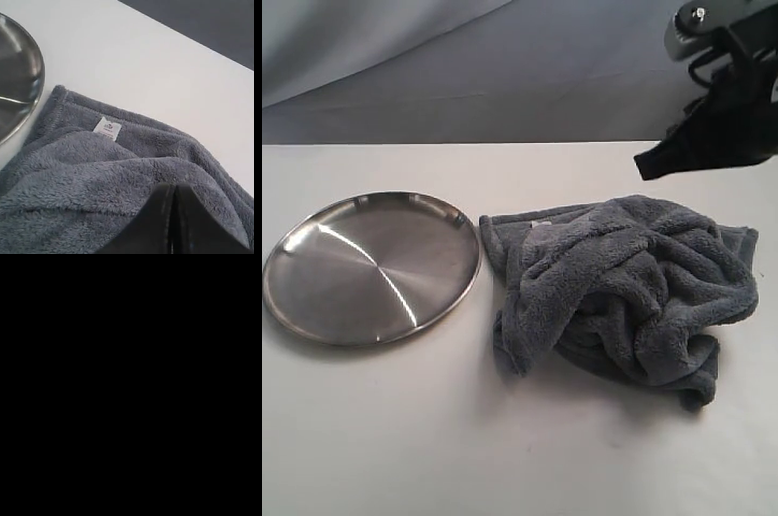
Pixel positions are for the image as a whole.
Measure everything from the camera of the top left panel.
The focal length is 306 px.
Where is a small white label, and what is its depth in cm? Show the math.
Pixel: (106, 129)
Opposite edges: (97, 123), (118, 133)
Apparent size = √((118 − 97)² + (133 − 123)²) = 23 px
True size ≈ 2.8 cm
Distance = focal length × true size ÷ apparent size = 306 × 2.8 ÷ 23 = 37.3 cm
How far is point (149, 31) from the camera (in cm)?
49.2
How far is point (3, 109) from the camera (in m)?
0.360
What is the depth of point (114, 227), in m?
0.232
